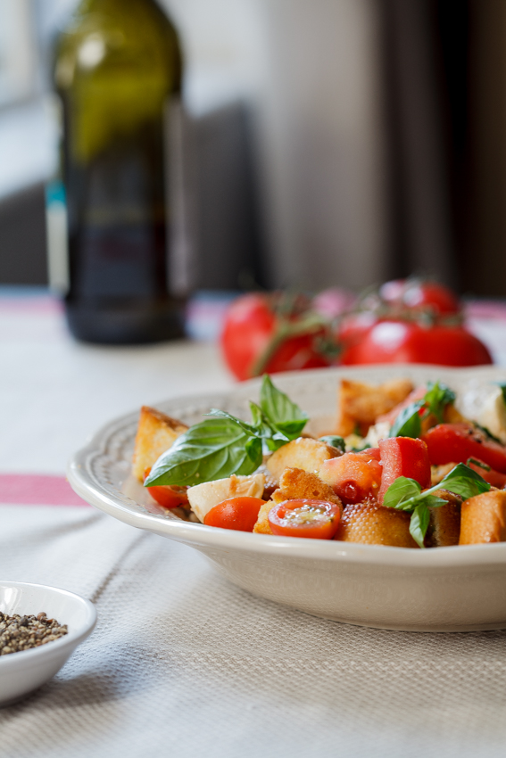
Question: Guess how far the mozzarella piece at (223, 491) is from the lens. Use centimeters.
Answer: about 52.8 cm

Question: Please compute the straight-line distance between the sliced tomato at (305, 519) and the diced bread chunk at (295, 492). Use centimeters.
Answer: about 2.1 cm

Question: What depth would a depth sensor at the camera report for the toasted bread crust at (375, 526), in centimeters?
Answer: about 48.8 cm

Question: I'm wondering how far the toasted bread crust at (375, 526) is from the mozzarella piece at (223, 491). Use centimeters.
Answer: about 7.1 cm

